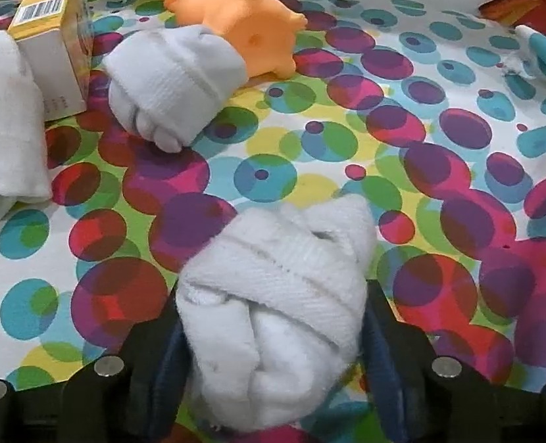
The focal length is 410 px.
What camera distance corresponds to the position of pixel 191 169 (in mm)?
187

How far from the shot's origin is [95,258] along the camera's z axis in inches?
6.36

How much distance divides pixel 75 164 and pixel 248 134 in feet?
0.300

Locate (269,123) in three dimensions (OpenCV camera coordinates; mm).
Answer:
(-2, -50, 204)

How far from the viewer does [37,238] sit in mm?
165

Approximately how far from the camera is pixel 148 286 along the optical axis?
0.512ft

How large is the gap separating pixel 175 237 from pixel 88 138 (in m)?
0.084

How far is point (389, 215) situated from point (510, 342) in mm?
78

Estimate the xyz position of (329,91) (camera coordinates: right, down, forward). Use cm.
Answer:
(3.2, -7.4, 22.1)

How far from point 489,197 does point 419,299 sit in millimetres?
68

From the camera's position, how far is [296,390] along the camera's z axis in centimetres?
8.8

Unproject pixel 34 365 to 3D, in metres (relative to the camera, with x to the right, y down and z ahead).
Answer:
(-0.092, 0.057, 0.131)

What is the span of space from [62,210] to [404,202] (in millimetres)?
160

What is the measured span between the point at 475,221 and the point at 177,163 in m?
0.144

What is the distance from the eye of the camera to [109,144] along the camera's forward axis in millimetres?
198

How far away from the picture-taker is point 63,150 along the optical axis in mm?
196

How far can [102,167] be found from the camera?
7.47 inches

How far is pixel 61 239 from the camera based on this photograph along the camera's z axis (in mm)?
166
